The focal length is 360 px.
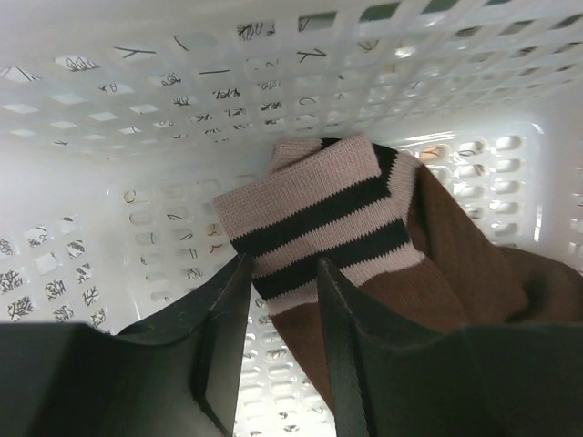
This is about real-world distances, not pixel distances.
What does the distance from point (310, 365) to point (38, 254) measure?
0.401 ft

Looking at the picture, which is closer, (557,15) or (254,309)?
(557,15)

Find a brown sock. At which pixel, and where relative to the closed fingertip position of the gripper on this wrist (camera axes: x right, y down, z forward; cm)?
(319, 218), offset (1.5, -1.9, -0.8)

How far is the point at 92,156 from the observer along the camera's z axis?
0.130 meters

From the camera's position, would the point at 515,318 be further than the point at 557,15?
Yes

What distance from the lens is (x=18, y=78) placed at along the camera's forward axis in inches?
2.71

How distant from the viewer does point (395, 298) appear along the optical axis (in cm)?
14.9

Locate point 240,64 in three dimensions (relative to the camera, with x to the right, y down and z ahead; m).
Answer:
(-0.009, -0.033, 0.075)

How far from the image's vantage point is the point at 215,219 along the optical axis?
0.156 m

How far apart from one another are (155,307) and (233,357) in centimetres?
7.0

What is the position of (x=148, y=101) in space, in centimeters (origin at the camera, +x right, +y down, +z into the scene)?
(-3.3, -3.0, 8.8)

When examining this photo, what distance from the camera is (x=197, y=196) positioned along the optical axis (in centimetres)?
15.3

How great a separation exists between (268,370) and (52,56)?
6.24 inches

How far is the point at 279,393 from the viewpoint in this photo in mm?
182

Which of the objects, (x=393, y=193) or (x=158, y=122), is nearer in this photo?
(x=158, y=122)

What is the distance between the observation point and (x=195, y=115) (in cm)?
10.1

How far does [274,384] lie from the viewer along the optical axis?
0.592 ft
